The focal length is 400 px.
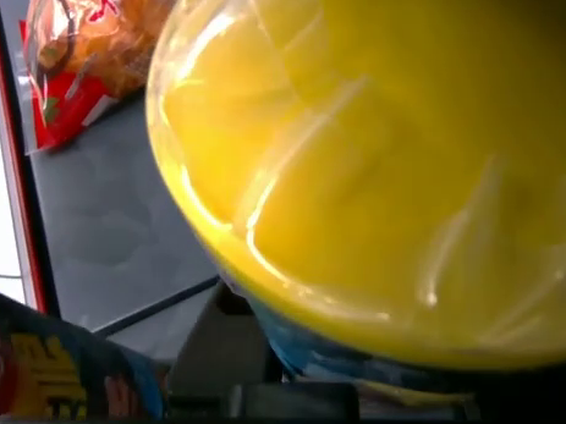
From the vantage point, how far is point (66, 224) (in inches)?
11.68

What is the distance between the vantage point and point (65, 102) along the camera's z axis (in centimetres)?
32.2

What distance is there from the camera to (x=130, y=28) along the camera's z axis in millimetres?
299

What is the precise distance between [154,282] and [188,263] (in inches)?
0.95

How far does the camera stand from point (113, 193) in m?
0.309

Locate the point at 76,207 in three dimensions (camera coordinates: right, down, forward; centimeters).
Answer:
(-14.7, -0.3, 30.4)

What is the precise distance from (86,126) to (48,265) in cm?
11.9

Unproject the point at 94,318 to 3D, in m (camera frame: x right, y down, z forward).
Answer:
(-0.115, 0.066, 0.260)

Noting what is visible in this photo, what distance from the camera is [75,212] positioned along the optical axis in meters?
0.302

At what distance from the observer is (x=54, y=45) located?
30.5cm

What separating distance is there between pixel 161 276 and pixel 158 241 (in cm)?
2.7

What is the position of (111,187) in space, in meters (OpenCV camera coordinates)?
(-0.126, -0.018, 0.312)

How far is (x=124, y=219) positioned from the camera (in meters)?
0.297

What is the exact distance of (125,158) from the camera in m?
0.327

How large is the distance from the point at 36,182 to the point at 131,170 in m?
0.069

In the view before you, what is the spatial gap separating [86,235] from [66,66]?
12.7 cm

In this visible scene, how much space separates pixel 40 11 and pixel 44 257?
0.181 m

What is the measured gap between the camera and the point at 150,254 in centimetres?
28.0
